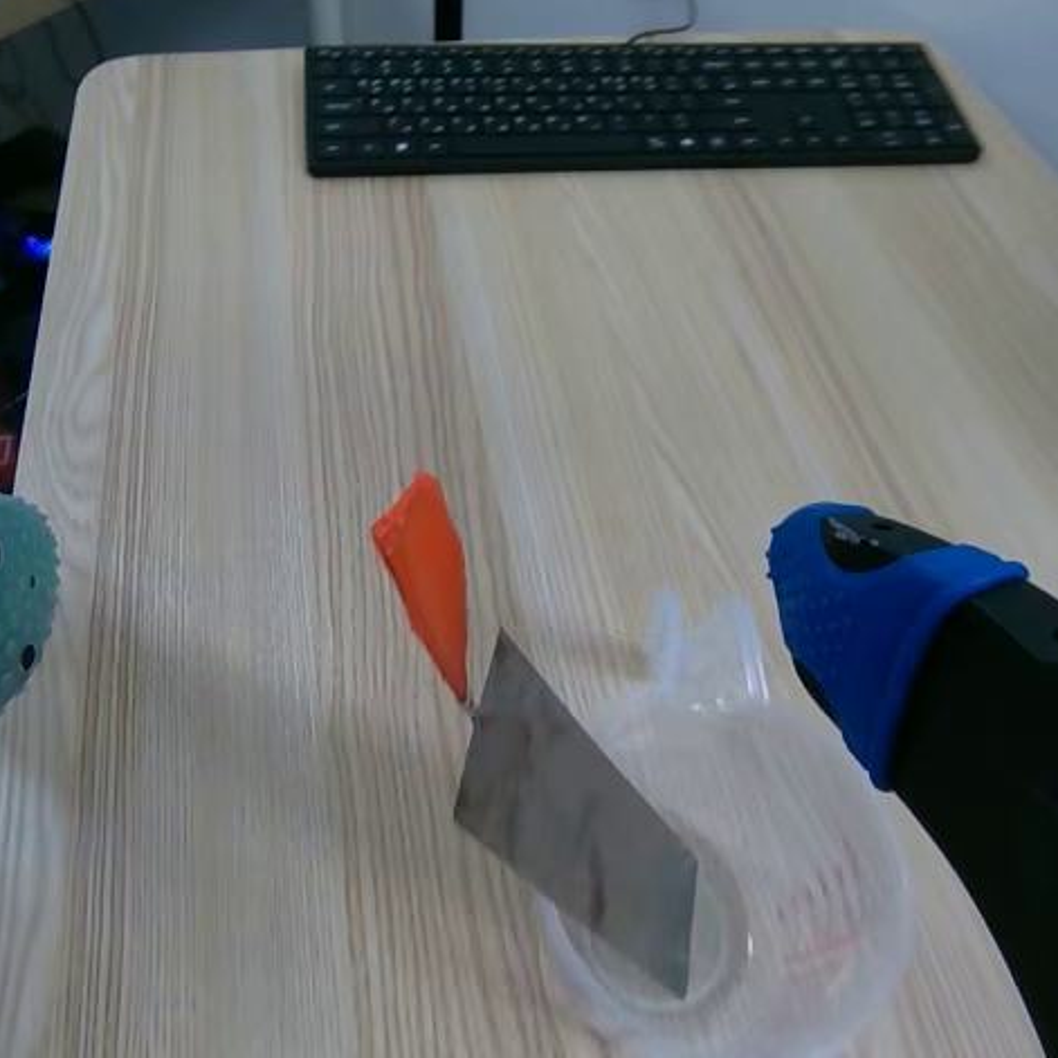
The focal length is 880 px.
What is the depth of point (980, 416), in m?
0.43
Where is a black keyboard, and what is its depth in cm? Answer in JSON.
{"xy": [540, 104], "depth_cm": 54.4}
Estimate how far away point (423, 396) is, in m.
0.42
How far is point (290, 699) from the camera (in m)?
0.33
